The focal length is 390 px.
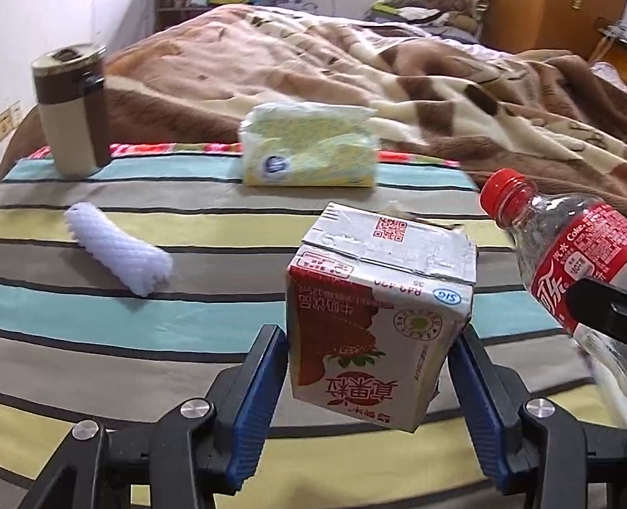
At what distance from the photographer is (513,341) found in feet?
0.858

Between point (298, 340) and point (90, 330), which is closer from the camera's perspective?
point (298, 340)

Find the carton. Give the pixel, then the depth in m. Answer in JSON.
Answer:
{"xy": [377, 326], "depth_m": 0.100}

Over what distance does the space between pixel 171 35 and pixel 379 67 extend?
0.565 meters

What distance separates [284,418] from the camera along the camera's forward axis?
0.703 feet

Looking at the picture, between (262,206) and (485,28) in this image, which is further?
(485,28)

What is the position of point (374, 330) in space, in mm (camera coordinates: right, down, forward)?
(16, 20, 101)

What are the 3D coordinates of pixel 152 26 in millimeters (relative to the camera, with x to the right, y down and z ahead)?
(-1047, -1360, 1946)

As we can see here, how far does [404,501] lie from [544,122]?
0.927m

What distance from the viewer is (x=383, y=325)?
0.326ft

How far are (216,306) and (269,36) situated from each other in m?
1.052

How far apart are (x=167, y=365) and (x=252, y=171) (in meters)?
0.208

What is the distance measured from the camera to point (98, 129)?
325mm

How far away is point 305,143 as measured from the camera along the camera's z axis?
384mm

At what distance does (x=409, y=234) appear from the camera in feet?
0.373

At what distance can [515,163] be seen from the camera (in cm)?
62.2

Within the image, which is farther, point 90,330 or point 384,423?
point 90,330

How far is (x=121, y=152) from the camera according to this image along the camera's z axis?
420mm
